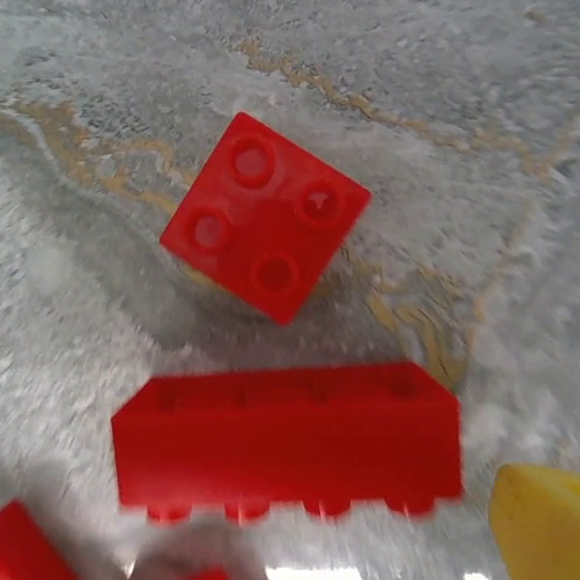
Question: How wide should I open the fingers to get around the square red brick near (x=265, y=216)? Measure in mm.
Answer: 31 mm

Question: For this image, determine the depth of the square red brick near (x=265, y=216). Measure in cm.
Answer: 10.4 cm

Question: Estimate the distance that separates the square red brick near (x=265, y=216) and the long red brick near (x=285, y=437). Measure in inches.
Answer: 1.7 in

